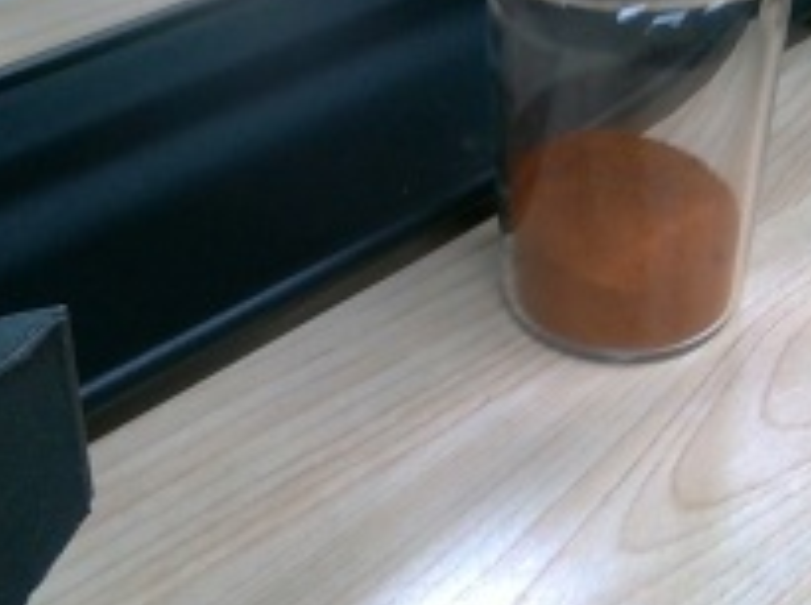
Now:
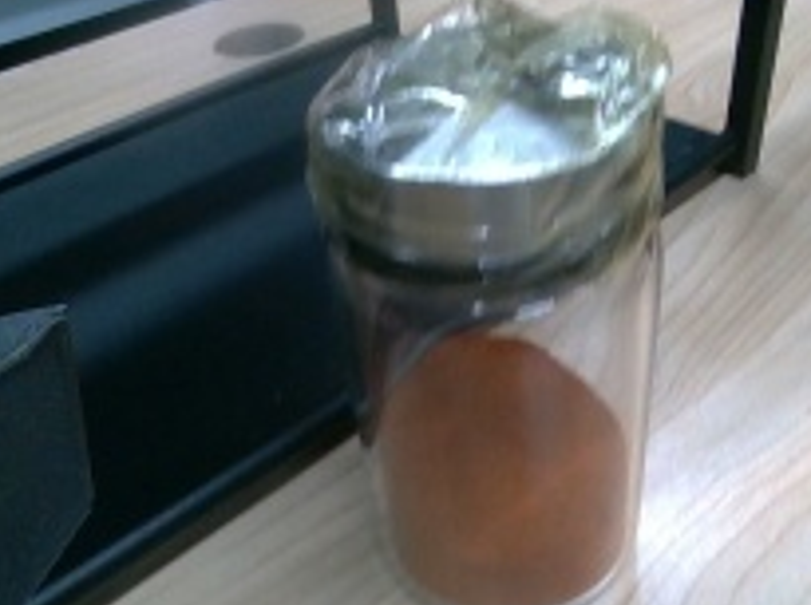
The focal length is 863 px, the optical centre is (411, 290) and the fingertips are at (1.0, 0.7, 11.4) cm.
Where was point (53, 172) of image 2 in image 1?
[179, 26]
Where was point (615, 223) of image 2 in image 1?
out of view
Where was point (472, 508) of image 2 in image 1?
[599, 245]
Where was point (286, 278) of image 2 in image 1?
[410, 102]
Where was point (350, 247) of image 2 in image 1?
out of view
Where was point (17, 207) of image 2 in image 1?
[144, 54]
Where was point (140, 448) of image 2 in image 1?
[280, 225]
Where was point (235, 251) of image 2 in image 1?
[356, 83]
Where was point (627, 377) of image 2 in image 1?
[743, 139]
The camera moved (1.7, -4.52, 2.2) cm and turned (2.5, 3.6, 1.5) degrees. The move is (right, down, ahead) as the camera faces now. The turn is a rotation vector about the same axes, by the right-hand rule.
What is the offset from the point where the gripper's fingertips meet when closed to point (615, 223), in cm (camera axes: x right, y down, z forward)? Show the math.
In image 1: out of view, so can't triangulate
Estimated depth ≈ 13.3 cm
Right of the camera = (x - centre x) × depth / focal length = (615 - 411) × 13.3 / 863 = 3.1 cm
Down from the camera = (y - centre y) × depth / focal length = (223 - 290) × 13.3 / 863 = -1.0 cm
Offset = (right, down, depth) - fingertips = (3.1, -1.0, 13.3) - (1.0, 0.7, 11.4) = (2.1, -1.7, 1.9) cm
Between the fingers? no
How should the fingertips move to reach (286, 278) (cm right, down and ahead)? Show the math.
In image 1: (410, 102)
Lens distortion: small
Without the rotation = (410, 102) rotated by (-2.5, -3.6, -1.5) degrees = (352, 142)
Disparity in y = 142 - 278 = -136 px
Pixels from centre = 142 - 290 = -148 px
Depth = (focal length × move down - pixels from centre × move ahead) / disparity = (863 × (-4.52) - (-148) × 2.2) / (-136) = (-3900.76 - (-325.6)) / (-136) = -3575.16 / (-136) = 26.3 cm
Right of the camera = (x - centre x) × depth / focal length = (286 - 411) × 26.3 / 863 = -3.8 cm
Down from the camera = (y - centre y) × depth / focal length = (278 - 290) × 26.3 / 863 = -0.4 cm
Offset = (right, down, depth) - fingertips = (-3.8, -0.4, 26.3) - (1.0, 0.7, 11.4) = (-4.8, -1.1, 14.9) cm
Between the fingers? no
